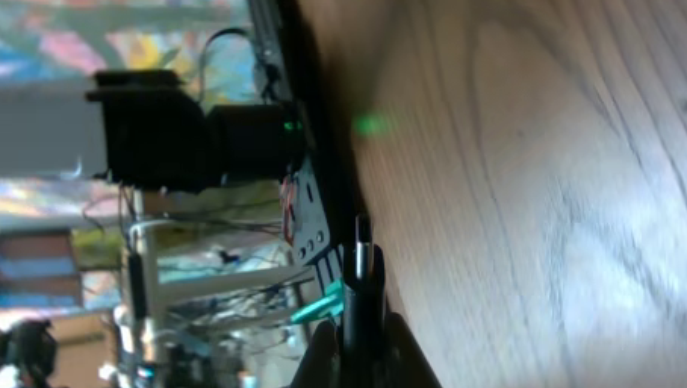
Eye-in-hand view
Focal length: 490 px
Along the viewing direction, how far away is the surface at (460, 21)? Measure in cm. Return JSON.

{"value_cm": 25.6}

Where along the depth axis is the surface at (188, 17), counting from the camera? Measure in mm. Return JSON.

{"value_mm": 1022}

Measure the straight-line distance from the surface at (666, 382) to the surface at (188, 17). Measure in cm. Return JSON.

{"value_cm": 104.9}

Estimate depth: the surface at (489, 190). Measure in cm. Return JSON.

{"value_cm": 25.0}

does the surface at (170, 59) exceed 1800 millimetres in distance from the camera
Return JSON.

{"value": false}

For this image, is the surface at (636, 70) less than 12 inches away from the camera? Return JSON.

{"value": true}

